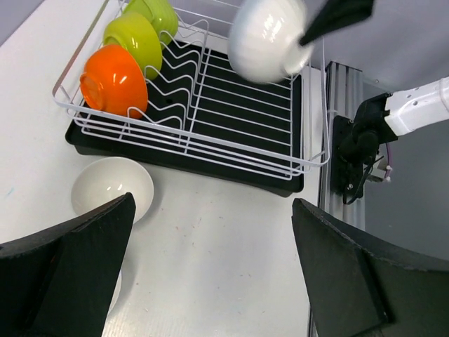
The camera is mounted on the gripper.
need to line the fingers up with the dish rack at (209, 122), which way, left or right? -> Confirmed: left.
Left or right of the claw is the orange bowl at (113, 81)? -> I'd say left.
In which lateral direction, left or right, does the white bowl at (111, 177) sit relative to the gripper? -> Left for the white bowl at (111, 177).
